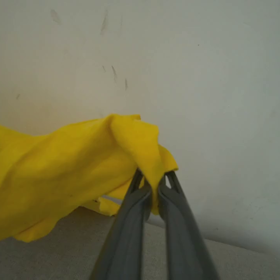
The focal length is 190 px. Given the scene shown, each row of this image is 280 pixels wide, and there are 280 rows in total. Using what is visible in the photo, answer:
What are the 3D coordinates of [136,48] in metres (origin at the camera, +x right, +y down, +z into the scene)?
(-0.003, -0.109, 0.231)

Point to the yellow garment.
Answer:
(5, 171)

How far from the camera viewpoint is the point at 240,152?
278 millimetres

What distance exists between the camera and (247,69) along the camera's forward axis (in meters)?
0.211

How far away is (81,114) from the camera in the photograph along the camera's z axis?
0.310 metres

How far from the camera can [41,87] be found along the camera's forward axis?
299 mm

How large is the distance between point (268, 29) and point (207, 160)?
0.191 m

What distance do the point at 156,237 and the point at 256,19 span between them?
12.90 inches

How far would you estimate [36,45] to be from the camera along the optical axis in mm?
260

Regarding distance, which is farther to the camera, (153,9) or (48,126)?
(48,126)

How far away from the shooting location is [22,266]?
24.4cm

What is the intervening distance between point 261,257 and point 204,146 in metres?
0.230

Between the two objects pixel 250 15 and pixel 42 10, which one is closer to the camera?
pixel 250 15

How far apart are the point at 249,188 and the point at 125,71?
27.8 centimetres

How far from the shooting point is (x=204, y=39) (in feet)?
0.676

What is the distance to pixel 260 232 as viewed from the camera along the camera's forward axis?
0.382 meters

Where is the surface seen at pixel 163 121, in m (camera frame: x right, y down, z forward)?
(0.034, -0.027, 0.280)

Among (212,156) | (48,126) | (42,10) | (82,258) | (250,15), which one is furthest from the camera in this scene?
(48,126)
